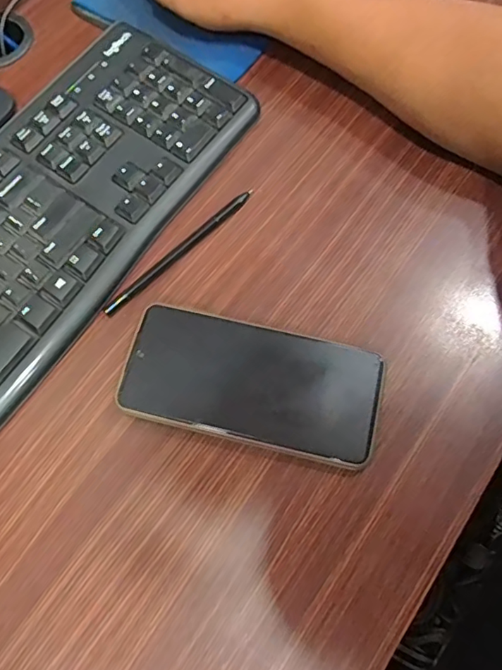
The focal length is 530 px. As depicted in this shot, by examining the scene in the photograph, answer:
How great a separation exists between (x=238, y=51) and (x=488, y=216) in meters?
0.247

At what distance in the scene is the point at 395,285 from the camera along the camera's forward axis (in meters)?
0.371

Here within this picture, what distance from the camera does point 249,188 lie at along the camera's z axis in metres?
0.396

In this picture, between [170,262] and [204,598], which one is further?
[170,262]

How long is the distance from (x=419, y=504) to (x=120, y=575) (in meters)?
0.184

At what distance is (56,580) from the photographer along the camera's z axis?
0.310 meters

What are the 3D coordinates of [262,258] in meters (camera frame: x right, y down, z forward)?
(0.008, -0.055, 0.379)

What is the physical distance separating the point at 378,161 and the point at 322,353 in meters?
0.168

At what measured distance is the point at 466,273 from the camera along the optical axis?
1.236ft

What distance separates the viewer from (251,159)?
1.332ft

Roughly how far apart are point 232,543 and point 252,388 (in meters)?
0.094

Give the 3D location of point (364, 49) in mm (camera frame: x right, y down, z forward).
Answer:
(82, -206, 379)

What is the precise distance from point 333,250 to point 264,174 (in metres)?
0.081

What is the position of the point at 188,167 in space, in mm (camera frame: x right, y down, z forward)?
(-46, -124, 391)

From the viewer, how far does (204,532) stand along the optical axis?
0.317 metres

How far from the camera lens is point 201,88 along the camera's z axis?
1.347ft

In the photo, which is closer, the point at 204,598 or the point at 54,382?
the point at 204,598

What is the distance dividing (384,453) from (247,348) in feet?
0.360

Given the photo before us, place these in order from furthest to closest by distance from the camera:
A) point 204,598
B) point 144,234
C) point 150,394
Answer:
1. point 144,234
2. point 150,394
3. point 204,598

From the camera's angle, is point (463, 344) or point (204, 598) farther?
point (463, 344)

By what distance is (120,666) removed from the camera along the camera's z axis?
0.294 m

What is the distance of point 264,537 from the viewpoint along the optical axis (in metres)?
0.317

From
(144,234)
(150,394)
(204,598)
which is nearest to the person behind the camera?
(204,598)
